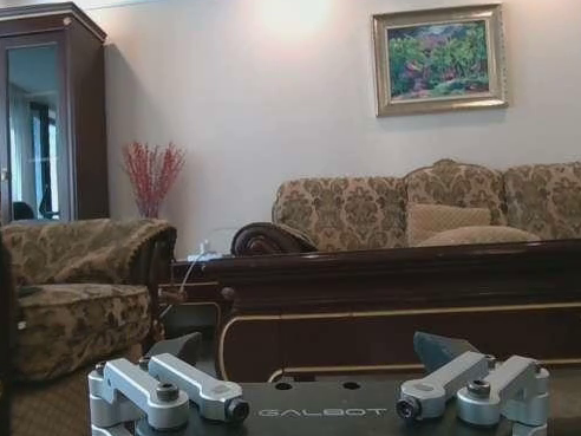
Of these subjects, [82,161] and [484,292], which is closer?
[484,292]

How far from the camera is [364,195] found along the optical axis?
8.773 feet

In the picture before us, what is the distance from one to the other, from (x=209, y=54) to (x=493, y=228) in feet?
7.01

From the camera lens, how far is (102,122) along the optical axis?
311.6cm

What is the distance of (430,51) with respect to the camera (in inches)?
118.28

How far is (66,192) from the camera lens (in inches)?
108.15

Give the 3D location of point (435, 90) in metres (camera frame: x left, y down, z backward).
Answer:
(-0.915, -0.805, -2.987)

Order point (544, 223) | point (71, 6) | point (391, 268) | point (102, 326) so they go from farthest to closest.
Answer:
point (71, 6), point (544, 223), point (102, 326), point (391, 268)

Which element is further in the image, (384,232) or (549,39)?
(549,39)

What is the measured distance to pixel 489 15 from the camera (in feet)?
9.77

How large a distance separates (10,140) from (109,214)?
731 mm

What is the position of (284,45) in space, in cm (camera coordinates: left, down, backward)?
(4.4, -113.7, -311.5)

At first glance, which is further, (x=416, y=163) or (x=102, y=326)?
(x=416, y=163)

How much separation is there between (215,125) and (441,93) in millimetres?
1464

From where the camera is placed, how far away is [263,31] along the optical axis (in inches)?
123.55

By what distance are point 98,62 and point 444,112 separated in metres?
2.29

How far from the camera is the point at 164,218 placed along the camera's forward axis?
10.009 feet

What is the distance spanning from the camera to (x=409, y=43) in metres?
3.02

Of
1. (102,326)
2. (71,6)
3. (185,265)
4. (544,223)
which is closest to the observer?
(102,326)

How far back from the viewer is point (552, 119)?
9.510 feet

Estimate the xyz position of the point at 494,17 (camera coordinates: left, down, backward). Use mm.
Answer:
(-1278, -1260, -2974)

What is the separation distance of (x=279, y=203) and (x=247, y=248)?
72.5cm

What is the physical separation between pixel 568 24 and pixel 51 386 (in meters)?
3.37
